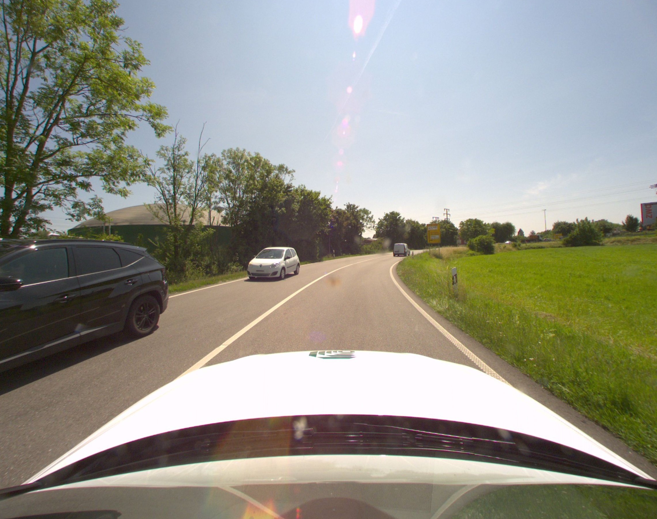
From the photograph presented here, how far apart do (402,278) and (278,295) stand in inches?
251

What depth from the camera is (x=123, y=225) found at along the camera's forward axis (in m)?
29.4

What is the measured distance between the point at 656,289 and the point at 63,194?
76.9 feet

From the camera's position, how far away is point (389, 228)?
61.0 m

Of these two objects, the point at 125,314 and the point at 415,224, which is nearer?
the point at 125,314

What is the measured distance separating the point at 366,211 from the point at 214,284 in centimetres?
3962

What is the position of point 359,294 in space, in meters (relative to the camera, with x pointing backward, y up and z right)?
(-8.98, -1.10, 0.98)

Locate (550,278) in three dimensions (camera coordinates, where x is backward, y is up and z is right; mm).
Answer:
(-17445, -1145, 13729)

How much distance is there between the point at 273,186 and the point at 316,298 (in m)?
15.0

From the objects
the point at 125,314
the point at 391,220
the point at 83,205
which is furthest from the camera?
the point at 391,220

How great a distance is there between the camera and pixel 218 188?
727 inches

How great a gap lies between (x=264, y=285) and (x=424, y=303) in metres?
6.19

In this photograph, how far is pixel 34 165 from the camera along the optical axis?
22.1 ft

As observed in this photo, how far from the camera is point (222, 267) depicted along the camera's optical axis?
1625cm

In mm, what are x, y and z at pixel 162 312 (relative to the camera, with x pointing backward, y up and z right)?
(-5241, -959, -3073)

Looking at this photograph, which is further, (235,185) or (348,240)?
(348,240)

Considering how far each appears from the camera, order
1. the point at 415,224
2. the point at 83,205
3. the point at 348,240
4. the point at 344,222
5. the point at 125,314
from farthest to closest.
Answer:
the point at 415,224, the point at 348,240, the point at 344,222, the point at 83,205, the point at 125,314

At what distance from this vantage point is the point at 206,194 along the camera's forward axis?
14.5m

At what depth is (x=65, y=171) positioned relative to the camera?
858 centimetres

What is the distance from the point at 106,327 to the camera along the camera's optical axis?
159 inches

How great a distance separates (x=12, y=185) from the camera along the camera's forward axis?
24.6 ft

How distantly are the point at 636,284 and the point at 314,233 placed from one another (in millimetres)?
24855

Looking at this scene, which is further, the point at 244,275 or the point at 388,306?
the point at 244,275
